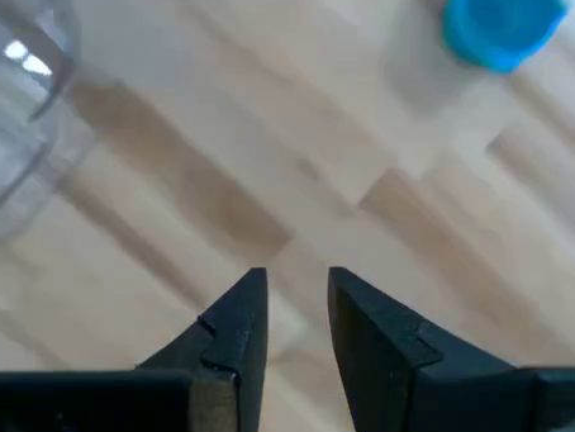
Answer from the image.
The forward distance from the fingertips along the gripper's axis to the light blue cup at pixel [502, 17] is 0.200 meters.
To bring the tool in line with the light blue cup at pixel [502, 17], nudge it right.
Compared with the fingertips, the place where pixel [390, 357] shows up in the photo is lower.
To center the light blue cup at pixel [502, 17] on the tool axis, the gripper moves 0.145 meters right and 0.083 meters up.
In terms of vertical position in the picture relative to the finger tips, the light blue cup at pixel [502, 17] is further up.
